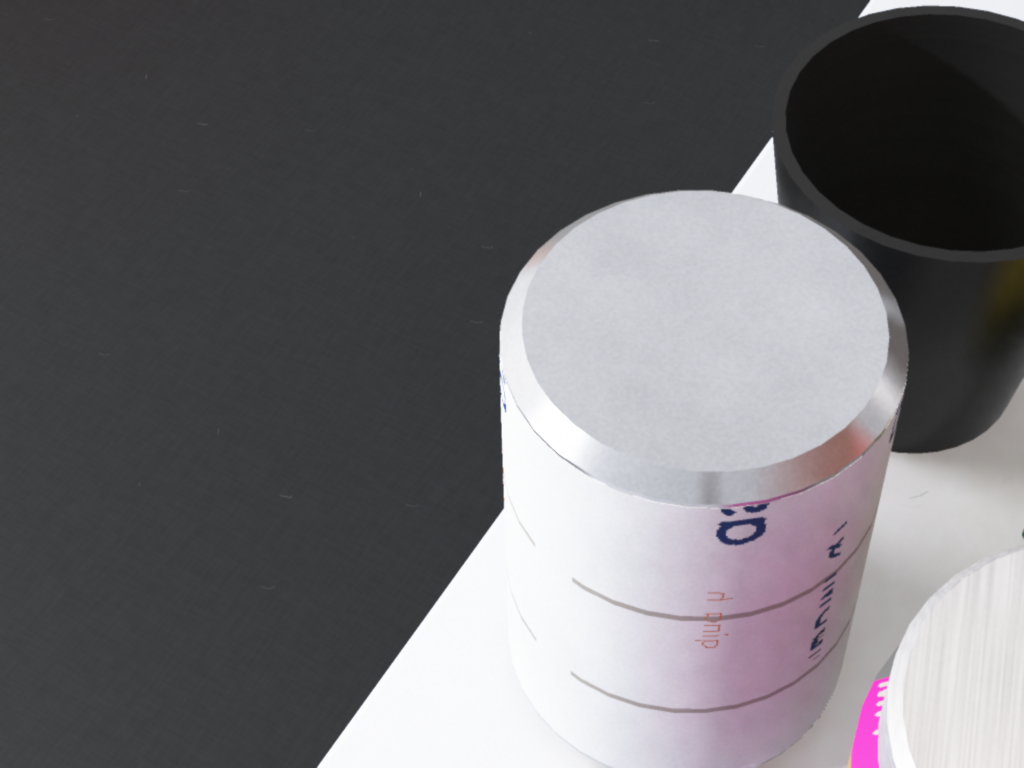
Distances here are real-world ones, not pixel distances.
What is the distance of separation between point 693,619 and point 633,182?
1238mm

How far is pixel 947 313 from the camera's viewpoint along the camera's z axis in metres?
0.421

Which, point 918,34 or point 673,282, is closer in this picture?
point 673,282

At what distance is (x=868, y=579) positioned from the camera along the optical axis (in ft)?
1.489

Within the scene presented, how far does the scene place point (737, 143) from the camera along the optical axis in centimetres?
161.2

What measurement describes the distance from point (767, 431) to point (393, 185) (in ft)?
4.150

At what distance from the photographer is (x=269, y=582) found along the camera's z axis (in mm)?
1358

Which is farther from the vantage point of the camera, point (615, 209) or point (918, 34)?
point (918, 34)

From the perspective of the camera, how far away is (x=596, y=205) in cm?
157.2

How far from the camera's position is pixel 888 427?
0.351 m

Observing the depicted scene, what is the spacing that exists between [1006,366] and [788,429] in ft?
0.403

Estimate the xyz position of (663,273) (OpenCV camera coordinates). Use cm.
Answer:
(2.8, -2.0, 36.6)

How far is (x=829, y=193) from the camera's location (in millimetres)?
476

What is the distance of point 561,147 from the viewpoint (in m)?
1.613

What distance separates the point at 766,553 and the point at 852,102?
149 mm

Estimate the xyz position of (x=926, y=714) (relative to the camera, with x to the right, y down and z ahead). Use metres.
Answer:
(0.061, 0.049, 0.293)

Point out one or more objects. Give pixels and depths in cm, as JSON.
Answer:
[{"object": "cup", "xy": [923, 176], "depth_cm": 48.2}]

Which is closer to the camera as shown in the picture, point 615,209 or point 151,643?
point 615,209
